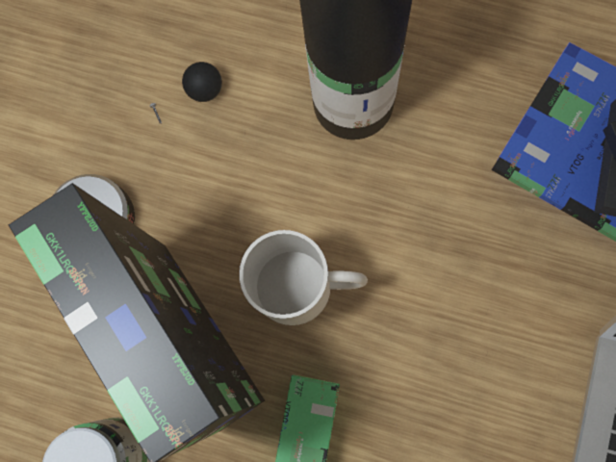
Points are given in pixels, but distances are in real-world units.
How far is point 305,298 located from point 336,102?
8.02 inches

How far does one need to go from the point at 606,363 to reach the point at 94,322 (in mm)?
494

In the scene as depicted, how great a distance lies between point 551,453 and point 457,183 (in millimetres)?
286

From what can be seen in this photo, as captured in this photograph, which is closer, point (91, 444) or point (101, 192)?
point (91, 444)

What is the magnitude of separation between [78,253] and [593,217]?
508 mm

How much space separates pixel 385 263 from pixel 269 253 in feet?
0.40

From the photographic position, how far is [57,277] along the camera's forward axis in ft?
1.63

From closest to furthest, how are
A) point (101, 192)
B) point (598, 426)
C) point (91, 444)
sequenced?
point (91, 444) < point (598, 426) < point (101, 192)

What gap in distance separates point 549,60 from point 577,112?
0.227 ft

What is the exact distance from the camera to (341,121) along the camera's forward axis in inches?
28.64

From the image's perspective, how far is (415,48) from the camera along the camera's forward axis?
2.607 ft

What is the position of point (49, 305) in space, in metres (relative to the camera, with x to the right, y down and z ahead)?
(-0.272, 0.079, 0.763)

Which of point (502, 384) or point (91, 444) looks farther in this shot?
point (502, 384)

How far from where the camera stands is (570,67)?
2.517ft

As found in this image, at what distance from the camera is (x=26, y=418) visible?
742 millimetres

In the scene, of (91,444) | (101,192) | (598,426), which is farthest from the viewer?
(101,192)

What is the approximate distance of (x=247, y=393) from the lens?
0.65 m

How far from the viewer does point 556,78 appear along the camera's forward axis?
76.6 cm

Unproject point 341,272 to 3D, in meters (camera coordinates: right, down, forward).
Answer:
(0.030, 0.038, 0.659)

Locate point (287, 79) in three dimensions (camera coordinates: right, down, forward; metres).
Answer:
(-0.023, -0.167, 0.796)

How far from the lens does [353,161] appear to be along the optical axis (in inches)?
30.49

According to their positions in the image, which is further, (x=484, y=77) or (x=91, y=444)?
(x=484, y=77)

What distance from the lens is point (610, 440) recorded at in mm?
695
